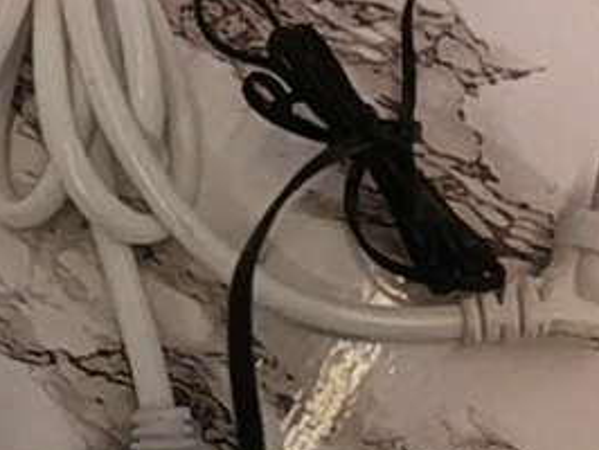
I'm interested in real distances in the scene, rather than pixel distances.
A straight line from the point at (264, 37) to the point at (519, 32) would be 0.067 metres long.
The point at (460, 235) appears at a camera distance of 0.166 metres.
In the real scene, the point at (460, 235) and the point at (451, 221) are separated by 0.003 metres, point to point.
The point at (264, 37) has a depth from the camera of 0.191 metres.
The distance of the point at (424, 322) from the point at (440, 212) is about 0.024 metres.
The distance from the camera to the point at (519, 32) is 0.196 metres.
